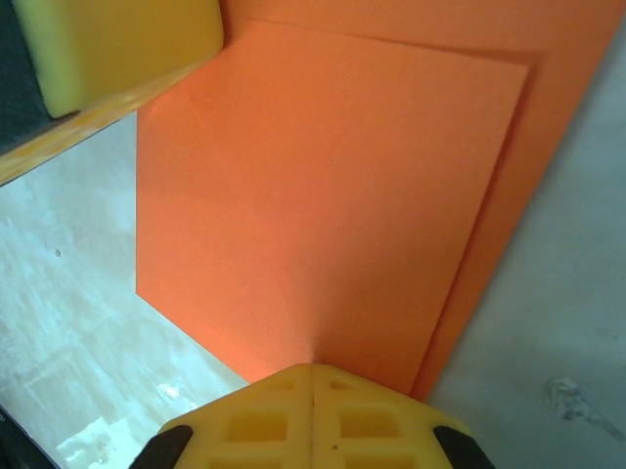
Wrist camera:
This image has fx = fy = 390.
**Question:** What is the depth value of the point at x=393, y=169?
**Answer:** 6.6 cm.

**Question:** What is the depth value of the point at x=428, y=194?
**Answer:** 6.4 cm.

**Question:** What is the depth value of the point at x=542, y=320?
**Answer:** 6.1 cm.

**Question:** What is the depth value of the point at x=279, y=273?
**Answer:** 8.9 cm.

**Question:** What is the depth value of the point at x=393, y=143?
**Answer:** 6.5 cm.

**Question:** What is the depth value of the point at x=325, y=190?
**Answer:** 7.5 cm.

